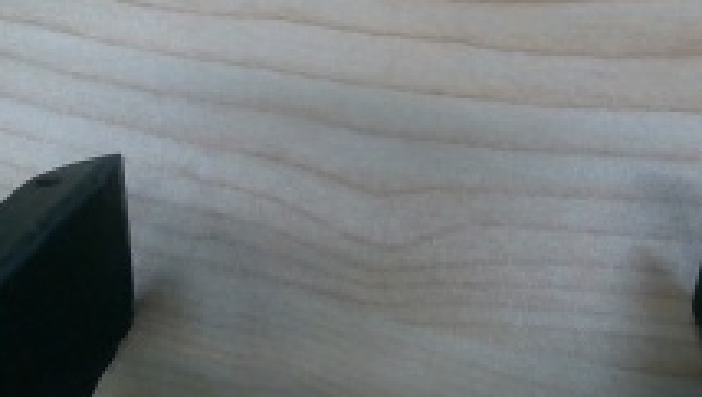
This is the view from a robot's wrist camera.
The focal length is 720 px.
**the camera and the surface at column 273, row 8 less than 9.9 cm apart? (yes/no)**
no

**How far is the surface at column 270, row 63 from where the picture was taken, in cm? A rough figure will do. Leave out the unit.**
12

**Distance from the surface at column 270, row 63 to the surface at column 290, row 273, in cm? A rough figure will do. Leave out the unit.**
4

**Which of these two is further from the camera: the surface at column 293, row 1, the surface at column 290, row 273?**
surface at column 293, row 1

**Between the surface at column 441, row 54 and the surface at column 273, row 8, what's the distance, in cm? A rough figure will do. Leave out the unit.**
3

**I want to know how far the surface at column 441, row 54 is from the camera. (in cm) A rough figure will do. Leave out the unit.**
12

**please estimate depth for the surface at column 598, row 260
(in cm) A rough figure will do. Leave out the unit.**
11

